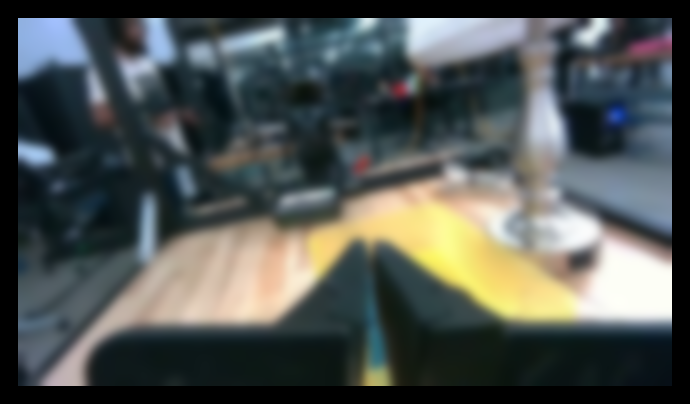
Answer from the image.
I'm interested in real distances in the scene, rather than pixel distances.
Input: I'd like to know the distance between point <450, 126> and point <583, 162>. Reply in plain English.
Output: The straight-line distance between point <450, 126> and point <583, 162> is 1.99 meters.
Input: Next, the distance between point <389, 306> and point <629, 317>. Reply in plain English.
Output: The actual distance between point <389, 306> and point <629, 317> is close to 0.33 meters.
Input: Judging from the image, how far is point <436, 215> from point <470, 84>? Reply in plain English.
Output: The Euclidean distance from point <436, 215> to point <470, 84> measures 4.53 meters.
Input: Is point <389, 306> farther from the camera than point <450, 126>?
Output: No.
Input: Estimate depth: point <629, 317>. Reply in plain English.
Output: Along the camera's viewing axis, point <629, 317> is 0.30 meters out.
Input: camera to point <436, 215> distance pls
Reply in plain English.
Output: The estimated depth of point <436, 215> from the camera is 0.46 meters.
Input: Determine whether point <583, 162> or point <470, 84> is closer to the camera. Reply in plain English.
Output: When point <583, 162> and point <470, 84> are compared by distance to the camera, the closer is point <583, 162>.
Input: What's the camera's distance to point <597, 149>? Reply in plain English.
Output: Looking through the camera, point <597, 149> is about 2.94 meters away.
